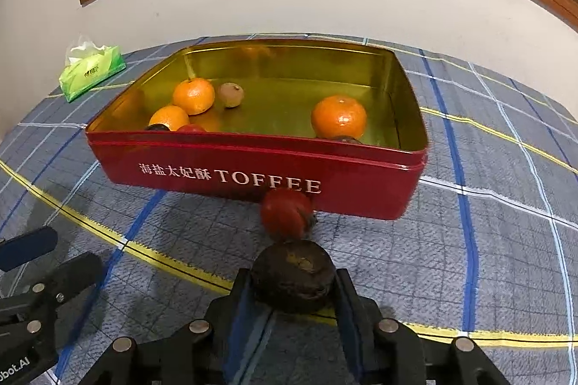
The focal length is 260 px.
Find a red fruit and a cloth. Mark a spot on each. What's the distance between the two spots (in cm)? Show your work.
Red fruit: pixel (286, 214), depth ≈ 13.2 cm
Cloth: pixel (508, 261), depth ≈ 12.8 cm
Offset in the image plane ≈ 14.8 cm
Depth offset = 13.2 − 12.8 = 0.4 cm
Total distance = √(offset in the image plane² + depth offset²) = √(14.8² + 0.4²) = 14.8 cm
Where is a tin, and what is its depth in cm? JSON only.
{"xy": [251, 176], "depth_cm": 14.6}
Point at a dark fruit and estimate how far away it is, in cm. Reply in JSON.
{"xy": [293, 281], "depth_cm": 10.3}
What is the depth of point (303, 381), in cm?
10.0
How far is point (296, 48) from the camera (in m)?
0.240
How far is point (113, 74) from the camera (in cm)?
37.7
